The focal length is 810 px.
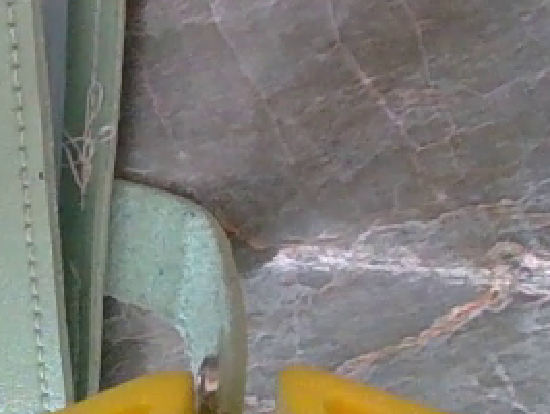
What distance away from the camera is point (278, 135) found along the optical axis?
12.4 cm

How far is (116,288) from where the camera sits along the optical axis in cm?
13.6

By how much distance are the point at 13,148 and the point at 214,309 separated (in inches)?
1.43

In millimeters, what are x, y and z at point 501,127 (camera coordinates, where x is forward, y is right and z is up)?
(117, 32, 12)

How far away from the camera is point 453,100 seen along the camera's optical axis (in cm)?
11.7

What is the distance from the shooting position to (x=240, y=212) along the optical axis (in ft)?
0.428

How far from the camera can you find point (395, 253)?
0.420 ft

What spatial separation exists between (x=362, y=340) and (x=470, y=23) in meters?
0.054

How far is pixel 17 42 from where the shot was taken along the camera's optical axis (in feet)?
0.345

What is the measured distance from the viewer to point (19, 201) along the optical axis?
116mm

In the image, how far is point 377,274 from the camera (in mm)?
130

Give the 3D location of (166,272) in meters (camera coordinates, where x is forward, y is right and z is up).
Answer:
(0.134, -0.018, -0.010)

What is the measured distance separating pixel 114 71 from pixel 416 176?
48 millimetres

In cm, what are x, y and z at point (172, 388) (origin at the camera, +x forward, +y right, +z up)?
(8.7, -1.1, -1.9)

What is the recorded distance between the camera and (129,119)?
12.8 cm

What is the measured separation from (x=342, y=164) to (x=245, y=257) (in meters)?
0.023
